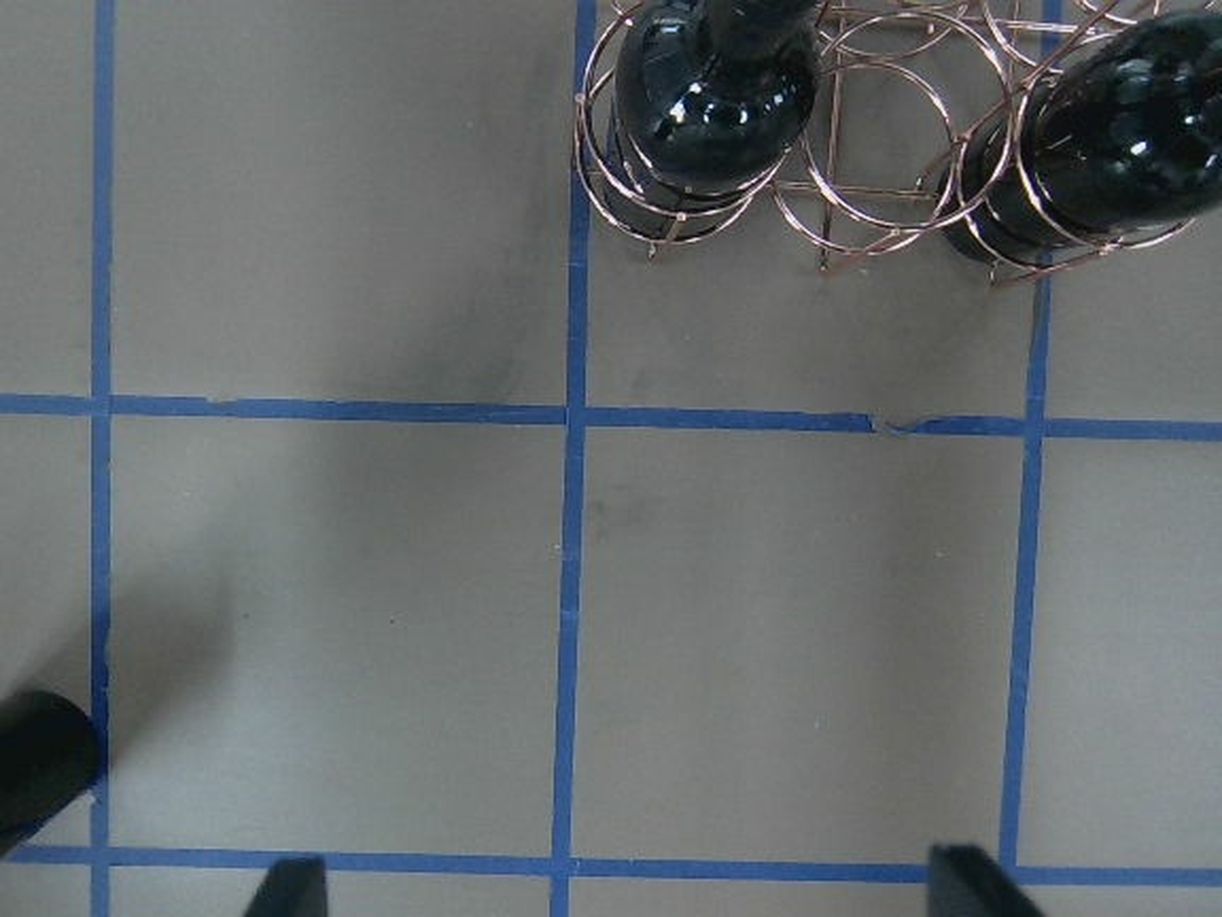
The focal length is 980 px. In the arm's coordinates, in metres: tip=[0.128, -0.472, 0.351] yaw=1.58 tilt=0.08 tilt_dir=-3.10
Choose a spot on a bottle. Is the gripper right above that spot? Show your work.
Bottle: at (1121, 139)
Spot straight below the gripper: (576, 613)
Gap right in the image ~ 0.190 m
Gap up in the image ~ 0.182 m
Image right, in the arm's axes = (cos(yaw), sin(yaw)) = (cos(1.58), sin(1.58)) = (-0.009, 1.000)
Image up, in the arm's axes = (-sin(yaw), cos(yaw)) = (-1.000, -0.009)
Move = gap right * image right + gap up * image up = 0.190 * (-0.009, 1.000) + 0.182 * (-1.000, -0.009) = (-0.184, 0.188) m
New position = tip + move = (0.128, -0.472) + (-0.184, 0.188) = (-0.056, -0.284) m
Distance to move = sqrt((-0.184)**2 + 0.188**2) = 0.263 m
Lined up (within 0.02 m)? 0.263 >= 0.02, so no
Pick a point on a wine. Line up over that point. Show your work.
Wine: at (716, 75)
Spot straight below the gripper: (576, 613)
Gap right in the image ~ 0.044 m
Gap up in the image ~ 0.195 m
Image right, in the arm's axes = (cos(yaw), sin(yaw)) = (cos(1.58), sin(1.58)) = (-0.009, 1.000)
Image up, in the arm's axes = (-sin(yaw), cos(yaw)) = (-1.000, -0.009)
Move = gap right * image right + gap up * image up = 0.044 * (-0.009, 1.000) + 0.195 * (-1.000, -0.009) = (-0.195, 0.042) m
New position = tip + move = (0.128, -0.472) + (-0.195, 0.042) = (-0.067, -0.430) m
Distance to move = sqrt((-0.195)**2 + 0.042**2) = 0.199 m
Lined up already (within 0.02 m)? 0.199 >= 0.02, so no
